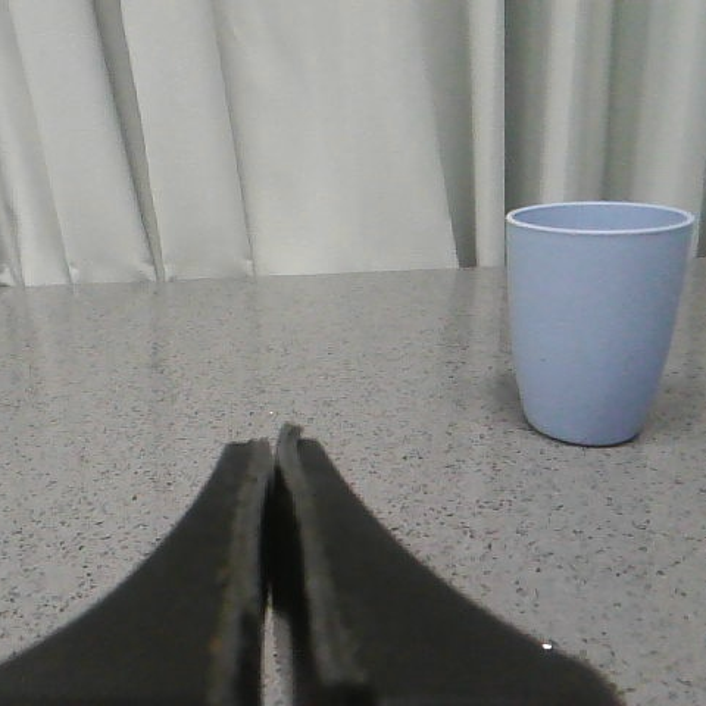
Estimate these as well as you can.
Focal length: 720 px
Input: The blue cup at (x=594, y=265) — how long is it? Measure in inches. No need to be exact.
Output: 5 inches
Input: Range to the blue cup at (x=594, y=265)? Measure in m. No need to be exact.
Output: 0.31 meters
